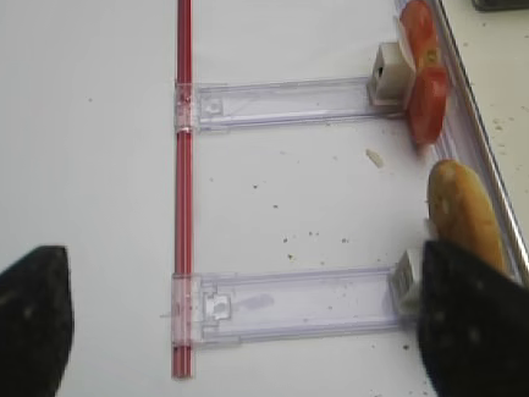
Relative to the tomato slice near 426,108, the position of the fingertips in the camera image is lower.
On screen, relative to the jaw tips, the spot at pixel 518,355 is lower.
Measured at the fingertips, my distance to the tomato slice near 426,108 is 10 in.
